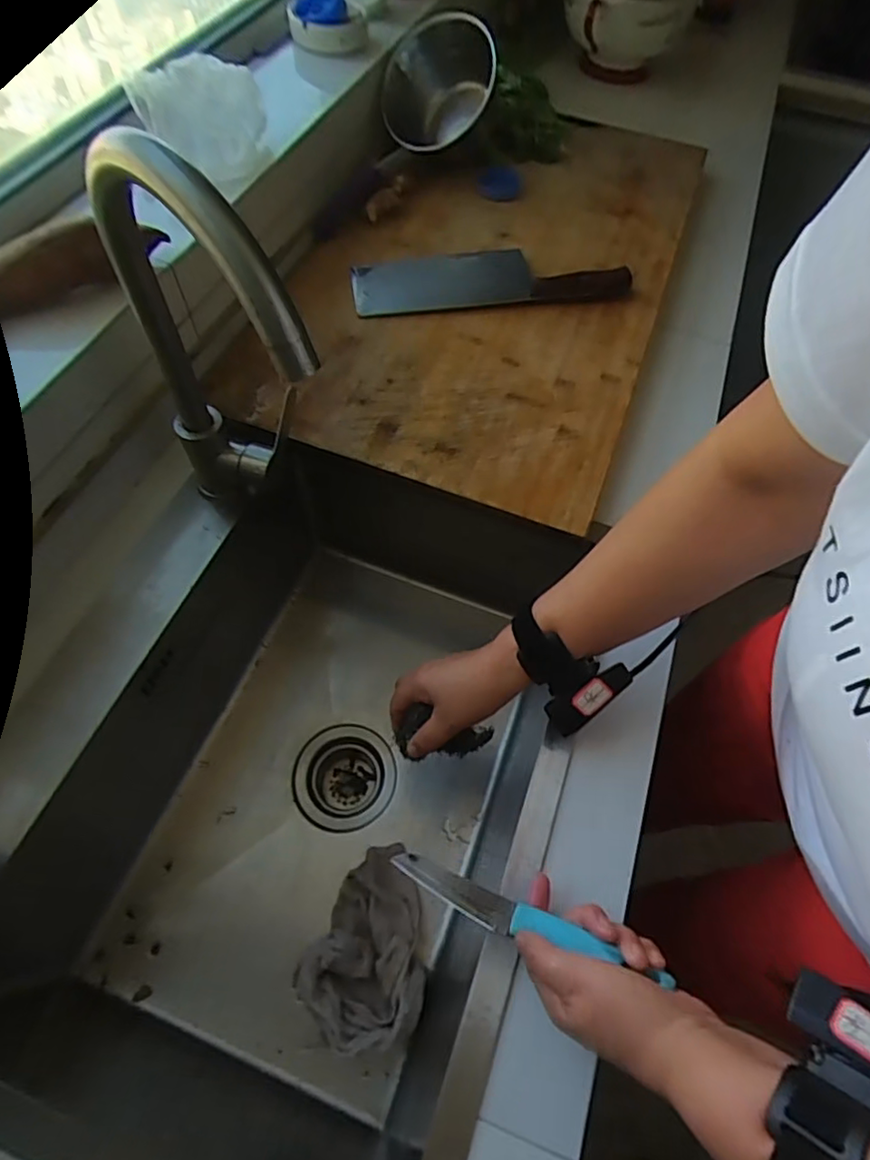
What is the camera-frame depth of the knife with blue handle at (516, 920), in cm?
39.1
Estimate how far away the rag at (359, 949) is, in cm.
54.0
